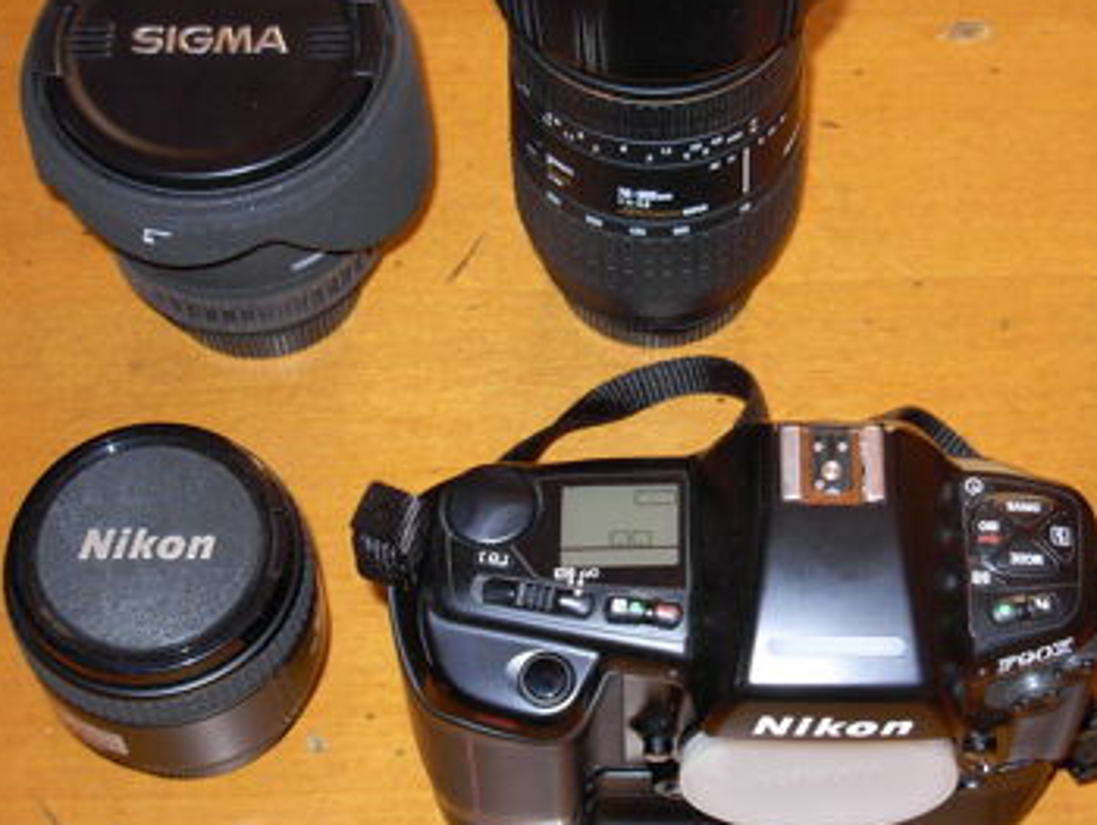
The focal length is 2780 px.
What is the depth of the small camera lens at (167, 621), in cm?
69.2
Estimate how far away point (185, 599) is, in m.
0.663
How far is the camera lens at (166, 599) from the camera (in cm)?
69.2
